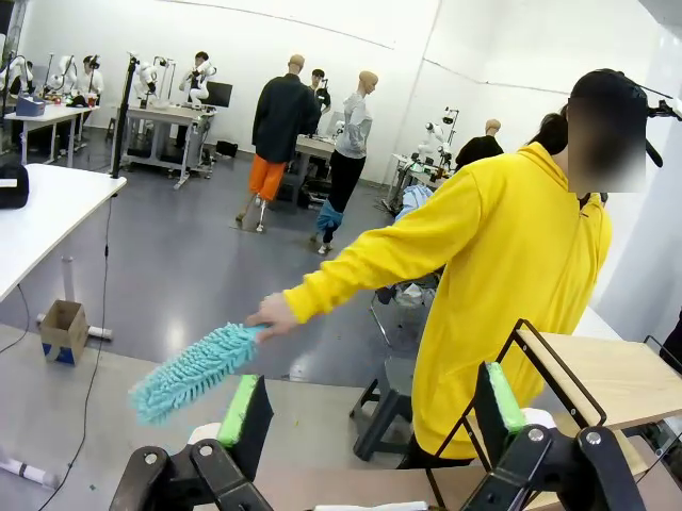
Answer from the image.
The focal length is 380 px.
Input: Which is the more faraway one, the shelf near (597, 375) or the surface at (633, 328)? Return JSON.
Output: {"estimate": "surface at (633, 328)"}
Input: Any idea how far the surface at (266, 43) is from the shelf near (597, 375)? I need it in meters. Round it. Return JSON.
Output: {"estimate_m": 6.2}
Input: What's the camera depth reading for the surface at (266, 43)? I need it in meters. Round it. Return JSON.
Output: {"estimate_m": 5.1}
